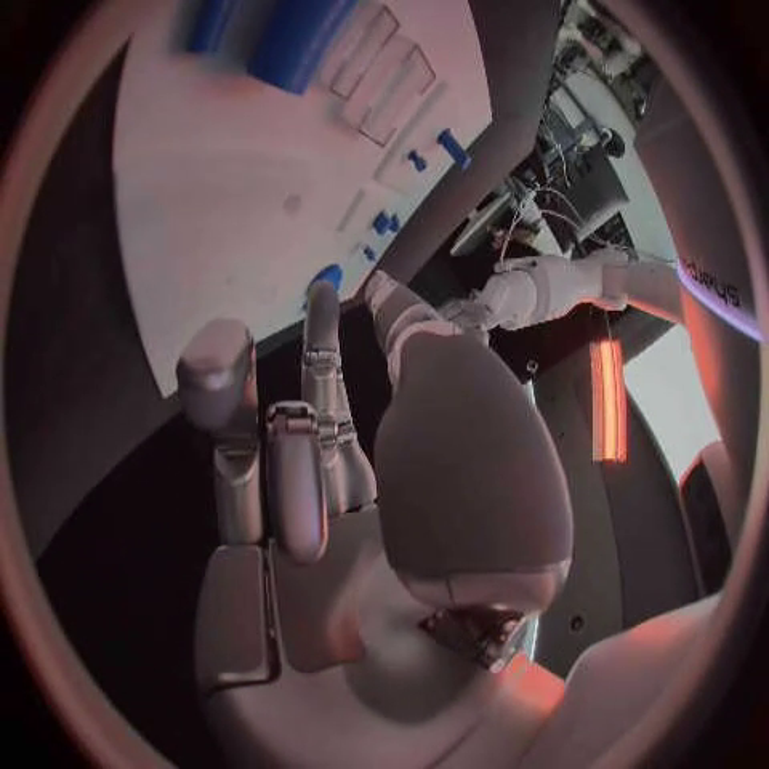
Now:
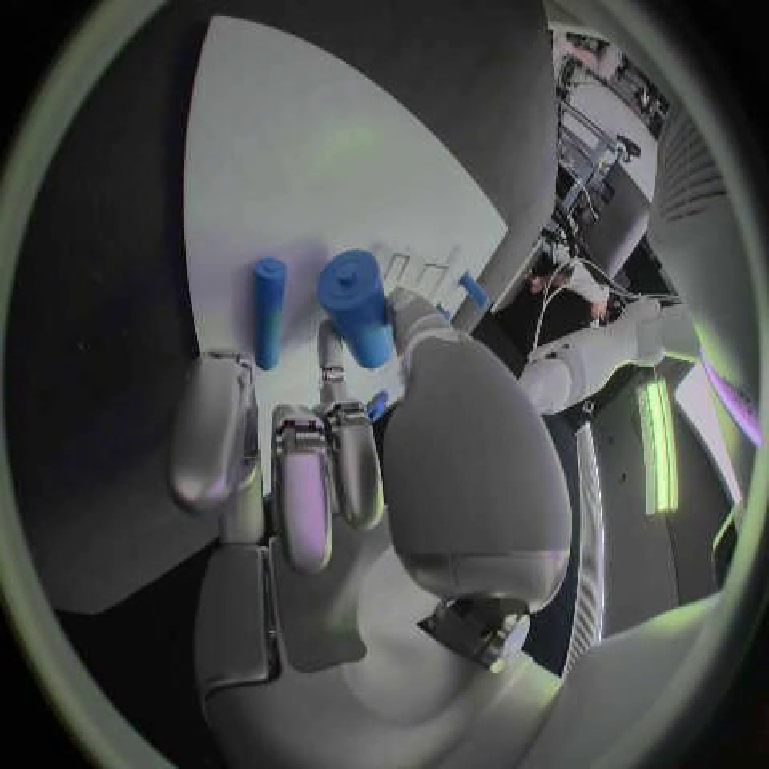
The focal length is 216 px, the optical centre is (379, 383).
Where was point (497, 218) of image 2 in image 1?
[486, 95]
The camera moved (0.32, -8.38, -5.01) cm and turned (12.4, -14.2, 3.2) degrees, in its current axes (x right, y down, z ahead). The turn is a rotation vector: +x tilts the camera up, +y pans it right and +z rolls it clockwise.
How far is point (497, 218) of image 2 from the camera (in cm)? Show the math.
In image 1: (486, 95)
Lens distortion: too large to triangulate
Estimated depth ≈ 22.8 cm
